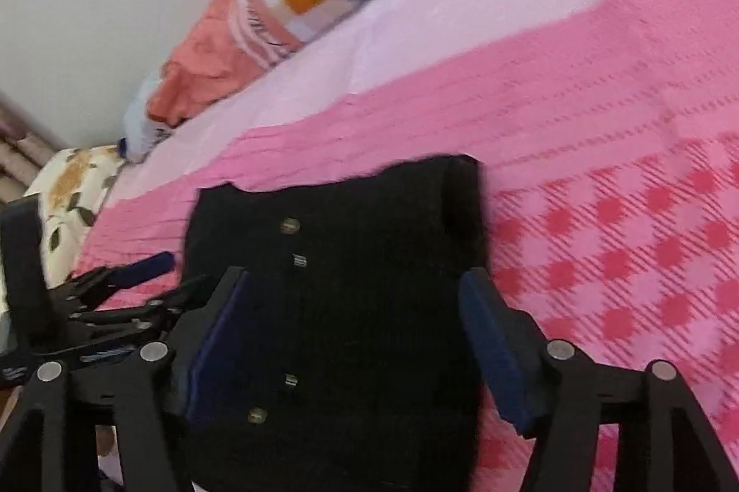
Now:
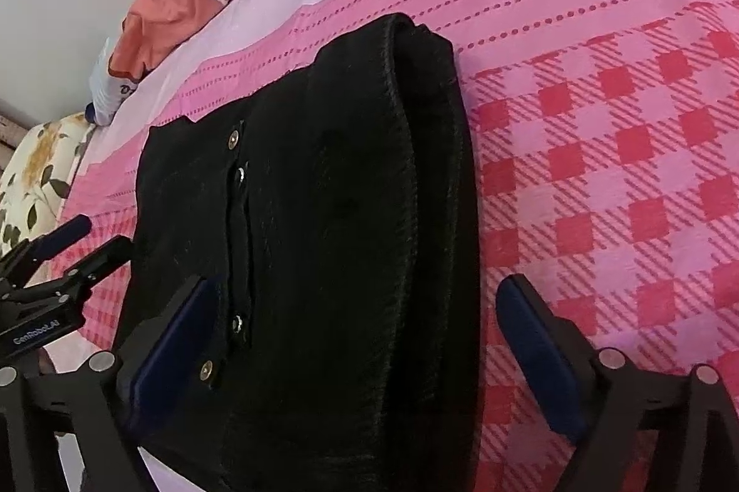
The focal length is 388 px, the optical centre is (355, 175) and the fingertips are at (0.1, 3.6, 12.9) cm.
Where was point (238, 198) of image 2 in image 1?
[292, 278]
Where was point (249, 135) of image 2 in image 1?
[306, 226]
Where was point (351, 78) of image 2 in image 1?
[405, 200]
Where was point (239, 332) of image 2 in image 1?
[287, 385]
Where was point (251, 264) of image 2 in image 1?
[303, 333]
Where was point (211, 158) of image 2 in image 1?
[266, 237]
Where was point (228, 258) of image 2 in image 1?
[281, 326]
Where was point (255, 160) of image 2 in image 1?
[310, 250]
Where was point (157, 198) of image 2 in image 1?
[207, 259]
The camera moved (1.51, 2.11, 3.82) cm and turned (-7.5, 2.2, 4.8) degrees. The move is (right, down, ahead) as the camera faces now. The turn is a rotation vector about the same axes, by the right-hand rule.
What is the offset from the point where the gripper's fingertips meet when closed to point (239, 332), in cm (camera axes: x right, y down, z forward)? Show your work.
Same point in image 1: (287, 385)
Lens distortion: too large to triangulate
Depth by eye ~ 13.9 cm
Right of the camera ~ -4.6 cm
Down from the camera ~ 6.2 cm
Offset = (right, down, depth) - fingertips = (-4.6, 6.2, 13.9) - (0.1, 3.6, 12.9) = (-4.7, 2.6, 1.0) cm
Between the fingers? no
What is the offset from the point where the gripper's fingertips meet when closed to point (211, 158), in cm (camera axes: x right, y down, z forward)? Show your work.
Same point in image 1: (266, 237)
Lens distortion: too large to triangulate
Depth by eye ~ 19.9 cm
Right of the camera ~ -7.8 cm
Down from the camera ~ -0.9 cm
Offset = (right, down, depth) - fingertips = (-7.8, -0.9, 19.9) - (0.1, 3.6, 12.9) = (-7.9, -4.5, 7.0) cm
Between the fingers? no
